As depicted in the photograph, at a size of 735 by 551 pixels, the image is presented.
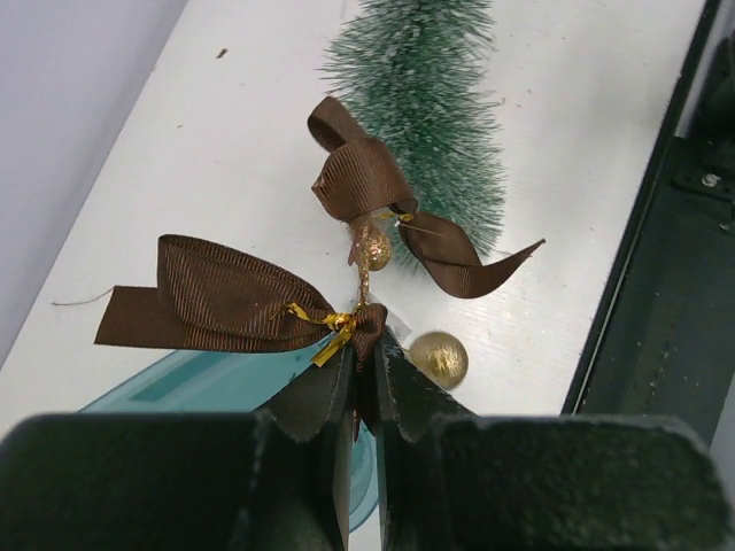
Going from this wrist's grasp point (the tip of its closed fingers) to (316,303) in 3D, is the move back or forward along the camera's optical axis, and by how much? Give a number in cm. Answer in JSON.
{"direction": "back", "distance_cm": 1.9}

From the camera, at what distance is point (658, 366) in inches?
19.12

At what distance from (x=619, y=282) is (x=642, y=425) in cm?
54.8

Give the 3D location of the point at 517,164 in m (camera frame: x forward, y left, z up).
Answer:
(0.559, -0.183, 0.147)

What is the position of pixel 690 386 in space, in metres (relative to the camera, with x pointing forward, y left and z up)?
(0.476, -0.343, -0.111)

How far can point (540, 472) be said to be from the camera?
3.1cm

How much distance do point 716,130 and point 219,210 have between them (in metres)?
0.61

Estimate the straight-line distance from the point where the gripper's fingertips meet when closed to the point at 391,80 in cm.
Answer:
17.0

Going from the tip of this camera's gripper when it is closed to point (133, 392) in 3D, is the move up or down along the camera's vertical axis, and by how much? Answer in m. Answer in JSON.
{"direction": "down", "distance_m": 0.107}

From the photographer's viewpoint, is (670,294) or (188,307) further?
(670,294)

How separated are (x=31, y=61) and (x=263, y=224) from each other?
33.5cm

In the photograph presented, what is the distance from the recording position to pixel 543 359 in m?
0.51

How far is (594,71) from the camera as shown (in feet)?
1.86

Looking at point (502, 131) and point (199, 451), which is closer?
point (199, 451)

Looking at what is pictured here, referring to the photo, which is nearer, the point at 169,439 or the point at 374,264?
the point at 169,439

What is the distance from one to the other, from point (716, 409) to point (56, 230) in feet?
2.84

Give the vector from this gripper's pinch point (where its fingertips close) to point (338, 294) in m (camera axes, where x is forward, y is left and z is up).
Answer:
(0.416, 0.039, 0.002)

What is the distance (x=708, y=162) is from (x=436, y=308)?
0.35 metres

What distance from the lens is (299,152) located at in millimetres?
613

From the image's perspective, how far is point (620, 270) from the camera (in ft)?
1.69

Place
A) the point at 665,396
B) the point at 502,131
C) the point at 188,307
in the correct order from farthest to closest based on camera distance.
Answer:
the point at 502,131 → the point at 665,396 → the point at 188,307

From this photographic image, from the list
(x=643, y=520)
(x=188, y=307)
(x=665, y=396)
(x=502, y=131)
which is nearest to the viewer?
(x=643, y=520)

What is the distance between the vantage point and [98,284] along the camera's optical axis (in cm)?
62.6

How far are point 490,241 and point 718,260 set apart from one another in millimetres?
249

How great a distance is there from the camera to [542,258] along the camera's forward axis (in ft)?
1.75

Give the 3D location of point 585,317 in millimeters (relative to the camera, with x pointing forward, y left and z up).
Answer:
(512, -246, -40)

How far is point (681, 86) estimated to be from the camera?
21.31 inches
